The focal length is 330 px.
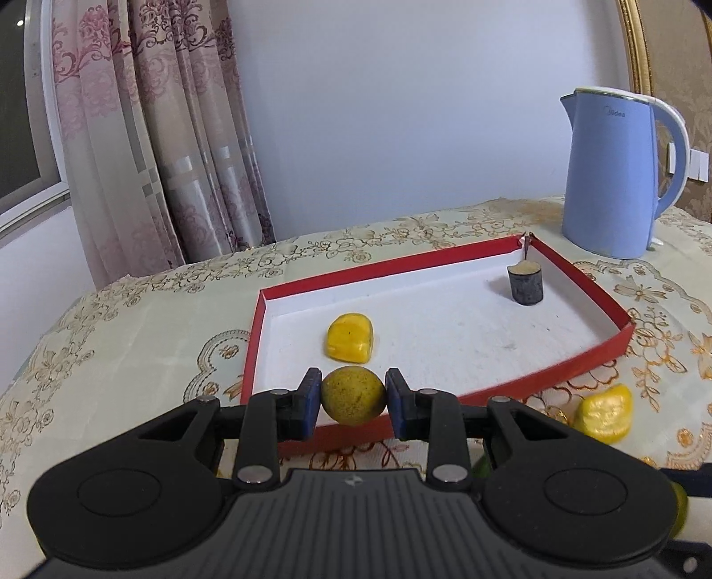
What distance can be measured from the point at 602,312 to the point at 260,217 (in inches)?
46.74

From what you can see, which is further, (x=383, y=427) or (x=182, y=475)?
(x=383, y=427)

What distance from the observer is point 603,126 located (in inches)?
11.53

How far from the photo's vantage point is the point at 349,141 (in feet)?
3.438

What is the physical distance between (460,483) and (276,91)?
124.7cm

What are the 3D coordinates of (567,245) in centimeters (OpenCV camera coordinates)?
(30.4, -7.2, 39.9)

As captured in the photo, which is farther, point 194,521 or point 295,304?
point 295,304

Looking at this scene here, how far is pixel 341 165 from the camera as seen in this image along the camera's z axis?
1.099 metres

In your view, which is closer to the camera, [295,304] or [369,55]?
[295,304]

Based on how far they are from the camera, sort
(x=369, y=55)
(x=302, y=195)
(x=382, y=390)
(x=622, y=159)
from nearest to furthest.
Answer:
(x=382, y=390) < (x=622, y=159) < (x=369, y=55) < (x=302, y=195)

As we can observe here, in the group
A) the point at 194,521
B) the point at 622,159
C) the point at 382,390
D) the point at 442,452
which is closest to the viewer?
the point at 194,521

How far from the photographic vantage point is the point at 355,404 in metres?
0.129

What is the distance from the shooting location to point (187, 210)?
762 millimetres

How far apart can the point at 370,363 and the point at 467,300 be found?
12.3 centimetres

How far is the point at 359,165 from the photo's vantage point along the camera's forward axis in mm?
1085

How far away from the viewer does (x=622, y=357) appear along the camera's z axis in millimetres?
216

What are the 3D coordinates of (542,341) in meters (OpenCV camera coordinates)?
(0.166, 0.040, 0.256)

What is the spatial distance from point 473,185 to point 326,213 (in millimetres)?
538

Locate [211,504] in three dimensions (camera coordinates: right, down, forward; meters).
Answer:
(-0.027, 0.039, 0.050)

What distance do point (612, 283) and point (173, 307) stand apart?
568 millimetres

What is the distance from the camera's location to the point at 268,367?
11.24 inches

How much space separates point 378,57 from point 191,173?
680 millimetres

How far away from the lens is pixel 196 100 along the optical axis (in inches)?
29.73
